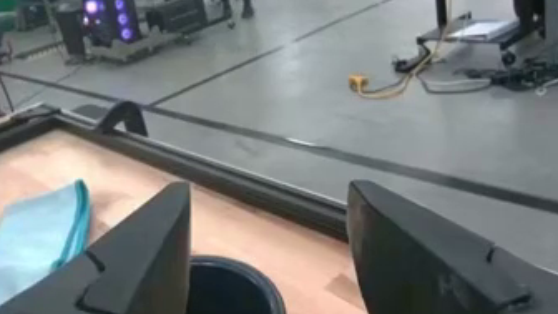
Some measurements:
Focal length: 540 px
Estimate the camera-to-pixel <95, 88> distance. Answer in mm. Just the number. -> 4176
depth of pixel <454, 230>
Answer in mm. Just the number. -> 85
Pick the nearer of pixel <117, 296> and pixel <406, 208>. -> pixel <117, 296>
